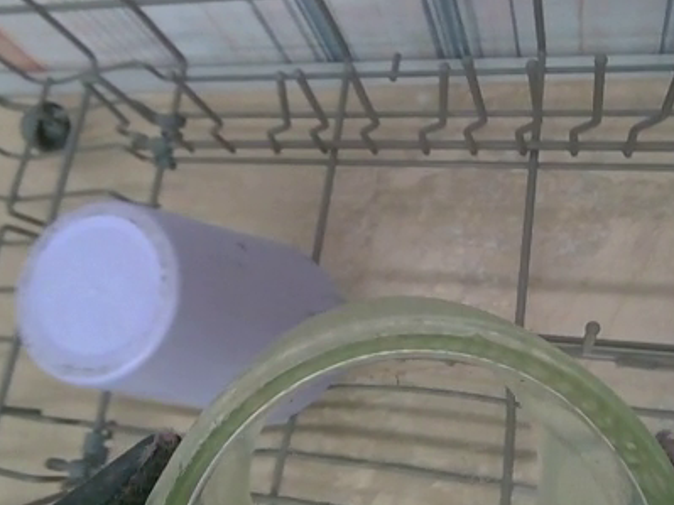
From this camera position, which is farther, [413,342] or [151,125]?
[151,125]

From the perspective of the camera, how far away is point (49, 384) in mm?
423

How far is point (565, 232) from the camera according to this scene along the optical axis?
0.347m

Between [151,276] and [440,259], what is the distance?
189mm

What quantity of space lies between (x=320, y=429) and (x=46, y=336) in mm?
172

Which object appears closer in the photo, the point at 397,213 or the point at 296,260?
the point at 296,260

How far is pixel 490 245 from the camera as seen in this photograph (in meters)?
0.358

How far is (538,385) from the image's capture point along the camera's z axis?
83 mm

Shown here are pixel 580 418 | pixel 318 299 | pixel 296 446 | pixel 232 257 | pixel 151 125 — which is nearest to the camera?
pixel 580 418

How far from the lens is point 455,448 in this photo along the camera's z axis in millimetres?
331

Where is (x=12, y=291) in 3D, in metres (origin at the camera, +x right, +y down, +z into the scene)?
(-0.211, 0.025, 0.456)

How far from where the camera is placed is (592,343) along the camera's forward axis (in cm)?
31.1

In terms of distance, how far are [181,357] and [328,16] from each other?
265 mm

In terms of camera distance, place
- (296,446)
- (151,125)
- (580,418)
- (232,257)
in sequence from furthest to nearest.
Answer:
(151,125)
(296,446)
(232,257)
(580,418)

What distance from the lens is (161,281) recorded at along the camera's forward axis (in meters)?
0.215

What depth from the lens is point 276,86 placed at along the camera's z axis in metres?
0.438

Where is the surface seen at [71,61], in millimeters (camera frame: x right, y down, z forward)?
(-190, -138, 497)

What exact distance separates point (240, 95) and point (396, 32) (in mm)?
111

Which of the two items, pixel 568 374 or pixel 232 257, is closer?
pixel 568 374

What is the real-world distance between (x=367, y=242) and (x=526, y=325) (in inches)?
4.03

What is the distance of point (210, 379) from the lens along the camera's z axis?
9.47 inches

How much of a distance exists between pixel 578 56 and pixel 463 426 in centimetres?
22.1

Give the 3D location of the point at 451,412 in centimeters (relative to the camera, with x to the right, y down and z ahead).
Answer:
(5.9, 8.2, 33.8)
